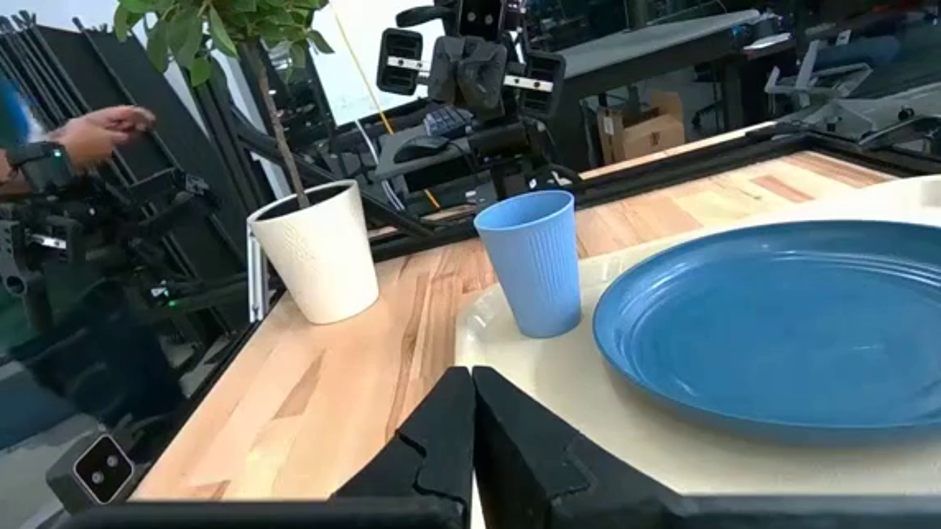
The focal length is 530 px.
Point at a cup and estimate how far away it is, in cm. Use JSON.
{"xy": [525, 227], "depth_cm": 40.4}
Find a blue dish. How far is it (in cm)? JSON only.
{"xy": [770, 326], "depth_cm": 37.6}
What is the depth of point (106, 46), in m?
2.727
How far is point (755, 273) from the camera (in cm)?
41.9
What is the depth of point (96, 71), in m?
2.713
